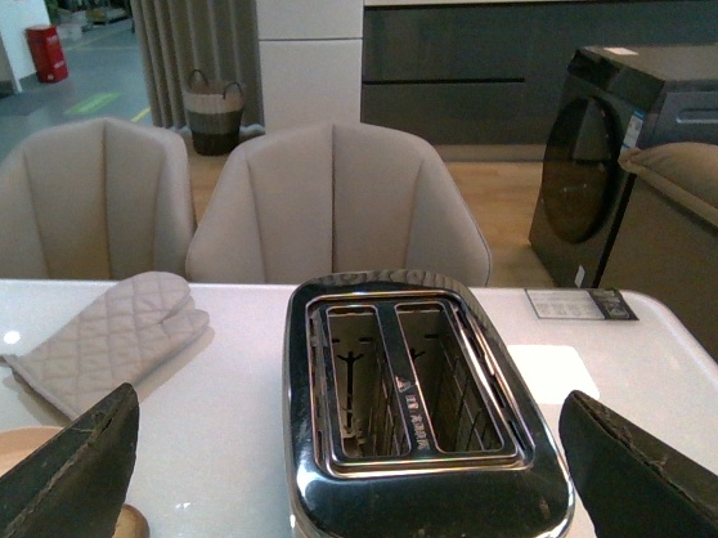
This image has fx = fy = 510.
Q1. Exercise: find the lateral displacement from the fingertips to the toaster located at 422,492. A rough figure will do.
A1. right: 5 cm

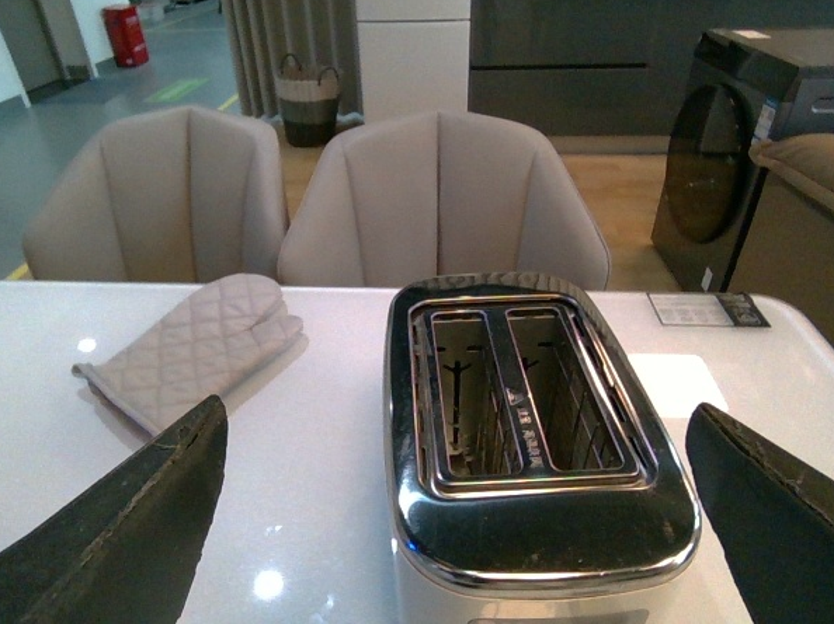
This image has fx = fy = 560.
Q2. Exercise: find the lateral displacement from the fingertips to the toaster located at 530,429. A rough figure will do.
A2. right: 6 cm

